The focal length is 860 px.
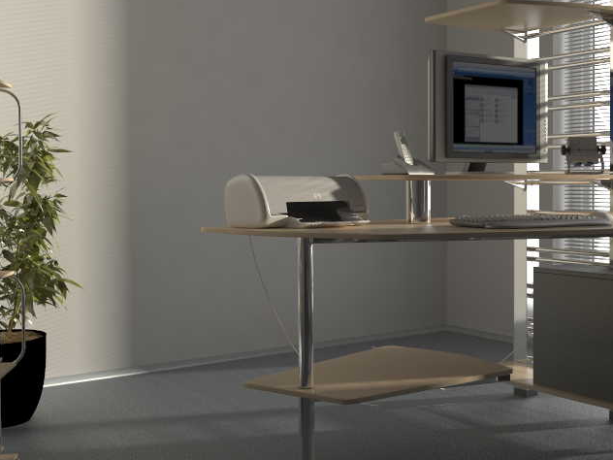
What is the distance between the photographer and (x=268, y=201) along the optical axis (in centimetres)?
249

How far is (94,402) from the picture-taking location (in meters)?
3.49

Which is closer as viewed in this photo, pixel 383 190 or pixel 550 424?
pixel 550 424

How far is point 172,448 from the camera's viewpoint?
2853mm

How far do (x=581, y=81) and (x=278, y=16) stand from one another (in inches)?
62.5

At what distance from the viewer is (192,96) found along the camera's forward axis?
13.5 ft

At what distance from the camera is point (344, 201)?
282 centimetres

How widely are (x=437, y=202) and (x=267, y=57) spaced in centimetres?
137

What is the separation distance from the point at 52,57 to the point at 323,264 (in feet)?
5.59

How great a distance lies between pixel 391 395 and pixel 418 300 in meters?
2.57

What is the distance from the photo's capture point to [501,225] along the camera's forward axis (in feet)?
7.80

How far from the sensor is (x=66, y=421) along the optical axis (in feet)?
10.5

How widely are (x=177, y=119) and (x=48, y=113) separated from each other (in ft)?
1.94

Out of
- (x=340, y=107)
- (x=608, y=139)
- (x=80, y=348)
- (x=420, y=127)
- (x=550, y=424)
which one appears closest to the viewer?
(x=550, y=424)

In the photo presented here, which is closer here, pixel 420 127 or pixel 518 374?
pixel 518 374

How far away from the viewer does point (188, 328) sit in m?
4.15

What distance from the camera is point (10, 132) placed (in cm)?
367

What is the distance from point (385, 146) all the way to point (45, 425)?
2409 mm

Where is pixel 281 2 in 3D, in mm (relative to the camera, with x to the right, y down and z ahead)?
(-125, -1156, 4360)

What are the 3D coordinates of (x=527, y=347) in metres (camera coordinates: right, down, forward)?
(0.88, 0.47, 3.41)

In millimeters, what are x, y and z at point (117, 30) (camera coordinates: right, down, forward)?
(-846, -896, 3900)

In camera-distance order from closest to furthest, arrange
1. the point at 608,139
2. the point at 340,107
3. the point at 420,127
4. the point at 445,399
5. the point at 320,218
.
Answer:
the point at 320,218 → the point at 445,399 → the point at 608,139 → the point at 340,107 → the point at 420,127
